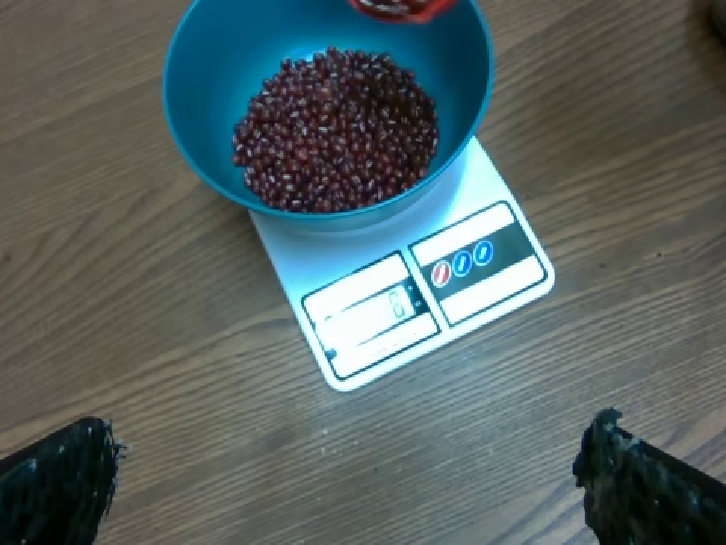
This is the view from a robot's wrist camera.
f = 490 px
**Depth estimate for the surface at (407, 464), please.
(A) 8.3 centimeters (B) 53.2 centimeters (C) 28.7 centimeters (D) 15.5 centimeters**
(C) 28.7 centimeters

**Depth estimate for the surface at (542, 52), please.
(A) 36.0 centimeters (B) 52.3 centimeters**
(A) 36.0 centimeters

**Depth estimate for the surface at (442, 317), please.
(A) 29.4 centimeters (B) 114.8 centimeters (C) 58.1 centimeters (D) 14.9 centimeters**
(A) 29.4 centimeters

